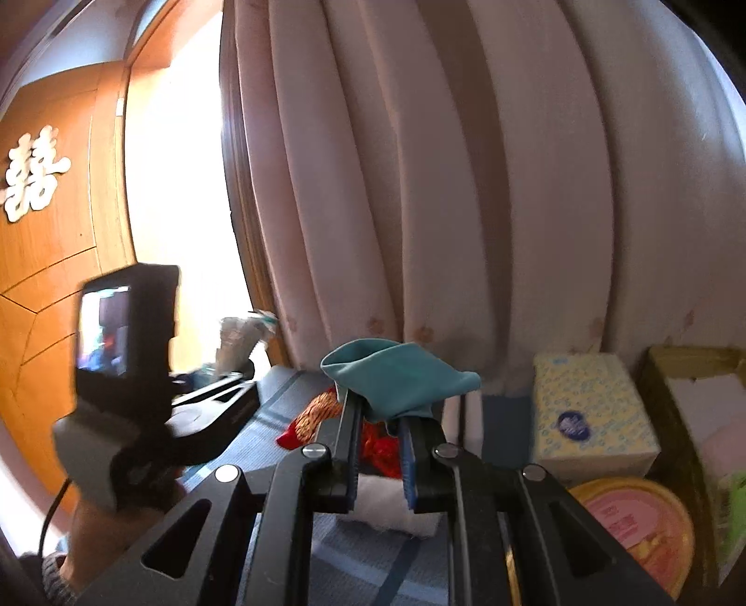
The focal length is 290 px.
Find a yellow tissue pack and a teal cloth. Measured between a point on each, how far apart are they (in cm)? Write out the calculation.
Yellow tissue pack: at (587, 410), depth ≈ 14.5 cm
Teal cloth: at (397, 373), depth ≈ 10.5 cm
Difference in the image plane ≈ 13.8 cm
Depth difference = 14.5 − 10.5 = 4.0 cm
Total distance = √(difference in the image plane² + depth difference²) = √(13.8² + 4.0²) = 14.4 cm
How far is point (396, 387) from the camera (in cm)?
10.4
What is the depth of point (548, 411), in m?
0.158
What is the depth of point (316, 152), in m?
0.222
